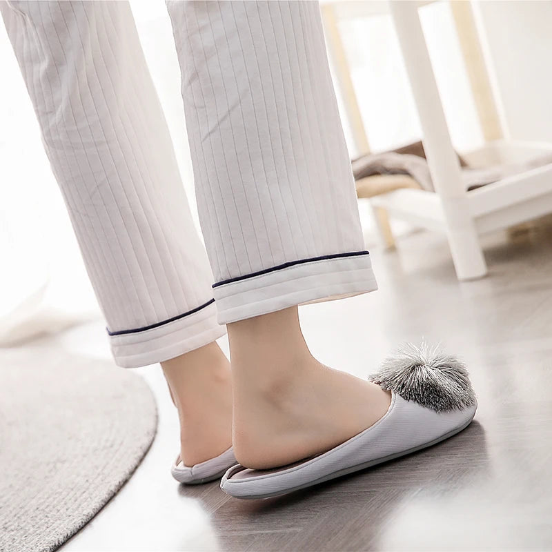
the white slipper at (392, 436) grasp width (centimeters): 8.0
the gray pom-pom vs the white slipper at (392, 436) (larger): white slipper
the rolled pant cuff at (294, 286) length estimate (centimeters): 13.7
